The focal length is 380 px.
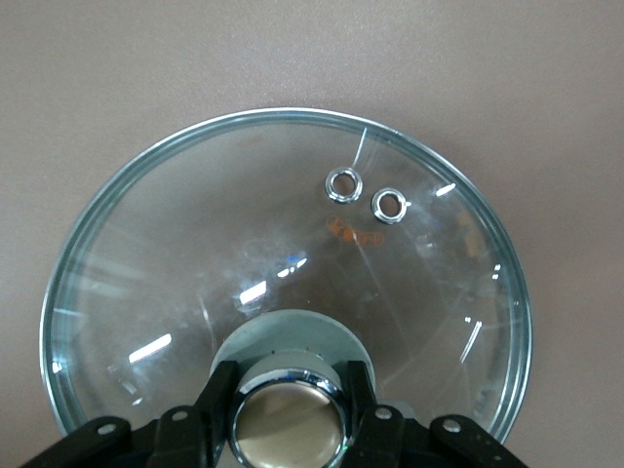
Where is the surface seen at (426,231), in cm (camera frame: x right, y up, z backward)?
(5.5, 0.3, -18.6)

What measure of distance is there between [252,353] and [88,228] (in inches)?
3.91

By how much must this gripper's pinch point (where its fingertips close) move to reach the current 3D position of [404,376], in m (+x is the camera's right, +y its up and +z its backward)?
(0.059, -0.013, -0.041)

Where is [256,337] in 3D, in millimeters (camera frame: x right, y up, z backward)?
(-24, -41, -156)

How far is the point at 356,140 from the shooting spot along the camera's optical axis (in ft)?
0.574

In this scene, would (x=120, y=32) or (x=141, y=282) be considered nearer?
(x=120, y=32)

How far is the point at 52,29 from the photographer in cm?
15.8

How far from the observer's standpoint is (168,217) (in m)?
0.180

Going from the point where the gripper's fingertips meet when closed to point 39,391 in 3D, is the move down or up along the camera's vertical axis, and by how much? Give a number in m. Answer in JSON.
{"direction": "down", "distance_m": 0.020}

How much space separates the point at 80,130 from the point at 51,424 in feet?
0.527

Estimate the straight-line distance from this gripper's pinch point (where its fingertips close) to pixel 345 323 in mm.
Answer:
45

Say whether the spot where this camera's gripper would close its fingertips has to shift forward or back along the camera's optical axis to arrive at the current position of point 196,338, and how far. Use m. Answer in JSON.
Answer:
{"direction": "forward", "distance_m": 0.031}

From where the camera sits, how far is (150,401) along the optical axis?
0.203 m

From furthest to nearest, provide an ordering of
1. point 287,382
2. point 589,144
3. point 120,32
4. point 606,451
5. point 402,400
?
1. point 606,451
2. point 402,400
3. point 589,144
4. point 120,32
5. point 287,382

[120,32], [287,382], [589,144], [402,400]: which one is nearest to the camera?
[287,382]

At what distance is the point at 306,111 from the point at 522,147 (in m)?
0.105

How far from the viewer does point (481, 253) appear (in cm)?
18.9

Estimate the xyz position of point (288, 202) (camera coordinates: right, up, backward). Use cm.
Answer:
(-1.3, 1.7, -18.2)

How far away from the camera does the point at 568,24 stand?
0.551 ft

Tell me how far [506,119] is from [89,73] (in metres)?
0.190

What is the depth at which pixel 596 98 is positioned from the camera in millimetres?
177

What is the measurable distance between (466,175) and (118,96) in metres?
0.165

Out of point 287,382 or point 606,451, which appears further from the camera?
point 606,451

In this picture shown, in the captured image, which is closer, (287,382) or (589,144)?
(287,382)

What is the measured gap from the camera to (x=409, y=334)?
19.9 cm

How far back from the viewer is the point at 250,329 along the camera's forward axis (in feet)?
0.517

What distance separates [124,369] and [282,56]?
0.175 metres
